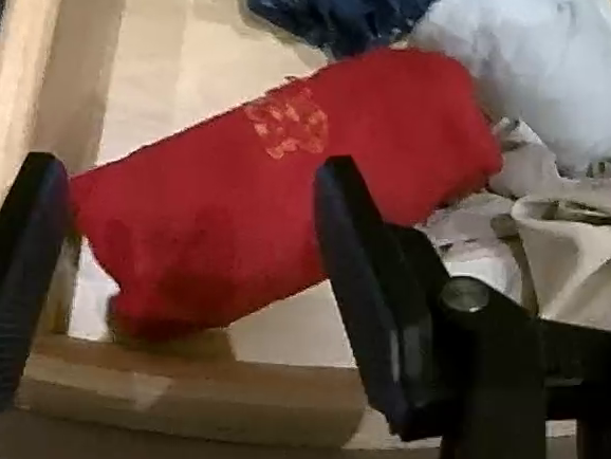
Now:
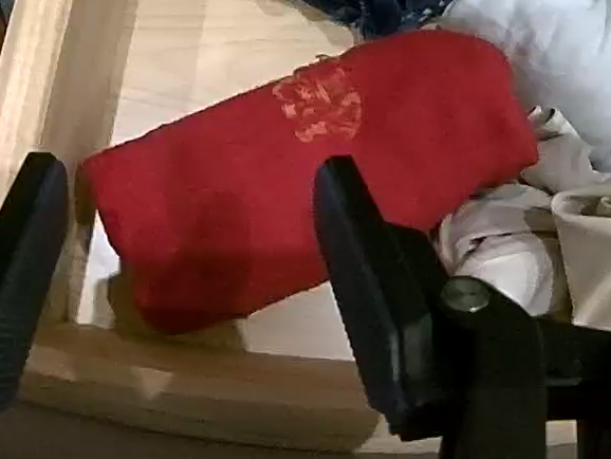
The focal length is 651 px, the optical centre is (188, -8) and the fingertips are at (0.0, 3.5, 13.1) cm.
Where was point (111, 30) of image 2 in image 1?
[94, 56]
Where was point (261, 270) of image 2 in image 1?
[244, 280]
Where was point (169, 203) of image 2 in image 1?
[153, 219]
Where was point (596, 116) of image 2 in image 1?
[562, 124]
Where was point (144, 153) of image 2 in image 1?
[127, 173]
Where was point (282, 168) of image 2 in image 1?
[256, 183]
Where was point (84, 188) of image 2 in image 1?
[72, 206]
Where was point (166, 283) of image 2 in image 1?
[154, 295]
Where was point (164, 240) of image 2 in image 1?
[150, 254]
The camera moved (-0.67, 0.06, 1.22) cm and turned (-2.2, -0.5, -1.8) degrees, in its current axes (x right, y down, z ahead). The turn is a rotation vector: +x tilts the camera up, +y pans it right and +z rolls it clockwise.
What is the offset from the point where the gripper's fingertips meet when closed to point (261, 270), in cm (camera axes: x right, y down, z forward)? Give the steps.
In image 1: (244, 280)
Lens distortion: too large to triangulate
Estimated depth ~ 16.5 cm
Right of the camera ~ 2.0 cm
Down from the camera ~ 7.6 cm
Offset = (right, down, depth) - fingertips = (2.0, 7.6, 16.5) - (0.0, 3.5, 13.1) = (2.0, 4.1, 3.4) cm
Between the fingers? no
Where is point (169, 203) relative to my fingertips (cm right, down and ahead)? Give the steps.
In image 1: (153, 219)
Lens distortion: too large to triangulate
Estimated depth ~ 16.9 cm
Right of the camera ~ -0.5 cm
Down from the camera ~ 5.7 cm
Offset = (right, down, depth) - fingertips = (-0.5, 5.7, 16.9) - (0.0, 3.5, 13.1) = (-0.5, 2.2, 3.8) cm
Between the fingers? no
